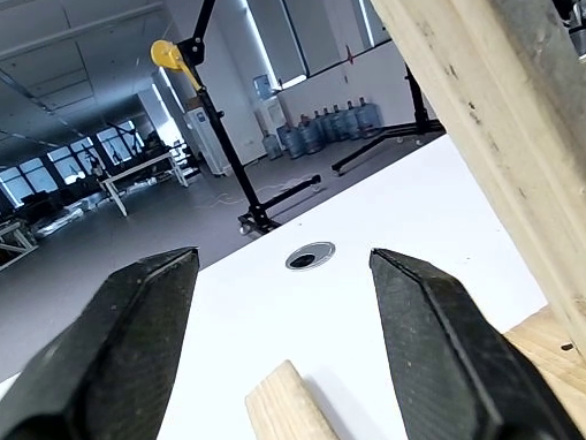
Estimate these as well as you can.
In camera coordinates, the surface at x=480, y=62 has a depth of 9.3 cm.
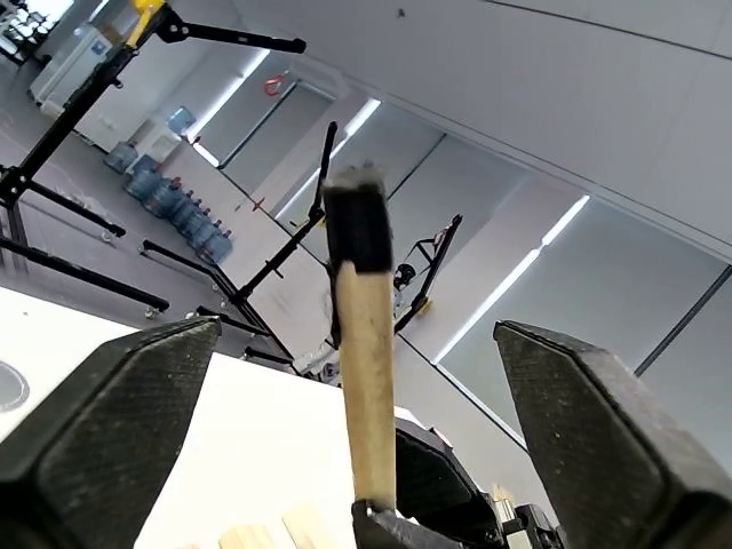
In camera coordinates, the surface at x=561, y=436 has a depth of 6.9 cm.
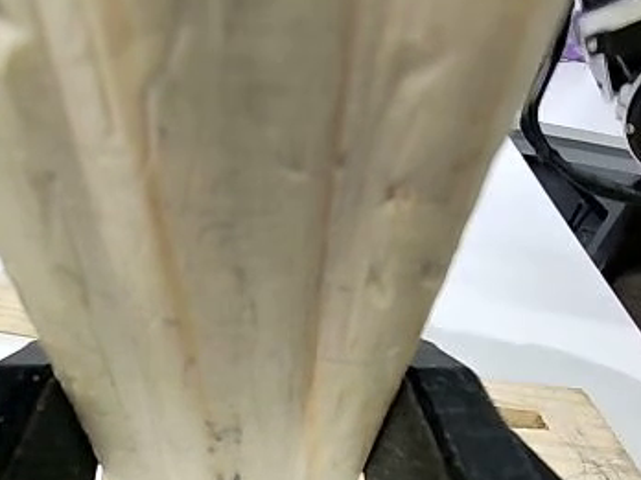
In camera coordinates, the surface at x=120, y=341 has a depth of 5.7 cm.
